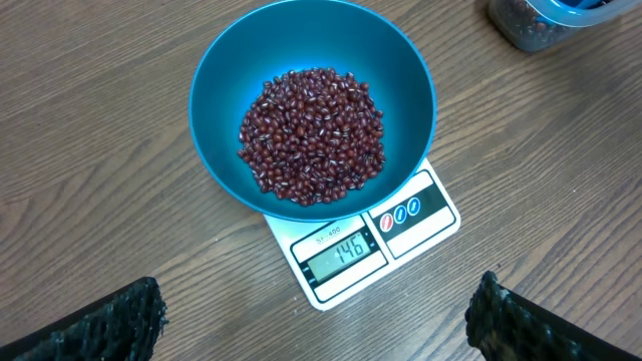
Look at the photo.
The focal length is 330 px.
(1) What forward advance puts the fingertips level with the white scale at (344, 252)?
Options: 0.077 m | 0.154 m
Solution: 0.154 m
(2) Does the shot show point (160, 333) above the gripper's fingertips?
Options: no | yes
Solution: no
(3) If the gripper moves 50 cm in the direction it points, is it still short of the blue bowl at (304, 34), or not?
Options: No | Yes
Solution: No
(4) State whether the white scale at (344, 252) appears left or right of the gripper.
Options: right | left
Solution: right
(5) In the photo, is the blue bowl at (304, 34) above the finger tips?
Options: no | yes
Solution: yes
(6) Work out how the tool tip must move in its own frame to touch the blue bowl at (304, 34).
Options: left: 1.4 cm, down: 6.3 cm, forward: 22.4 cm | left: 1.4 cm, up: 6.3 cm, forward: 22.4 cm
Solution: left: 1.4 cm, up: 6.3 cm, forward: 22.4 cm
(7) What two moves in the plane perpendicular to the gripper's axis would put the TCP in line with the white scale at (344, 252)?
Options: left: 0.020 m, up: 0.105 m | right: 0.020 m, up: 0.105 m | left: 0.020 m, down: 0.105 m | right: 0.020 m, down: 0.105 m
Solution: right: 0.020 m, down: 0.105 m
